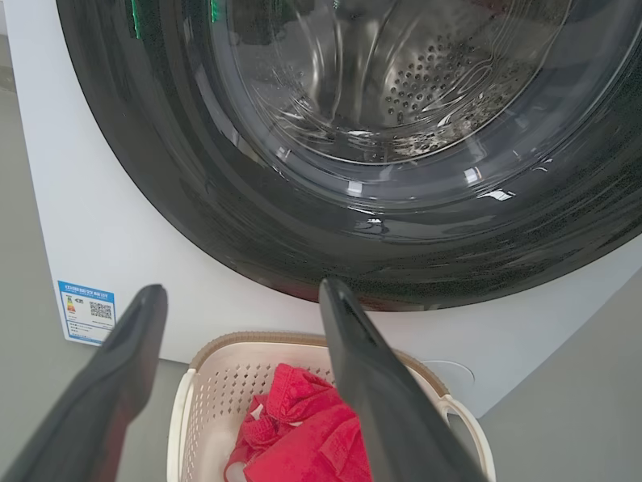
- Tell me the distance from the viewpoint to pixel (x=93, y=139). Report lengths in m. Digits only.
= 0.275
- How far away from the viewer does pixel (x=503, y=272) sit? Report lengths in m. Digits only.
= 0.344
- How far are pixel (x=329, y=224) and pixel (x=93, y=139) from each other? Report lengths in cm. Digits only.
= 19.7
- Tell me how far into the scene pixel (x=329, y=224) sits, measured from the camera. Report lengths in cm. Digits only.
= 32.4
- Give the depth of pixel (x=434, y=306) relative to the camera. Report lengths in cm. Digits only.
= 36.4
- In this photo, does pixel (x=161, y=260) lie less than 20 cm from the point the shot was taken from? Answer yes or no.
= no
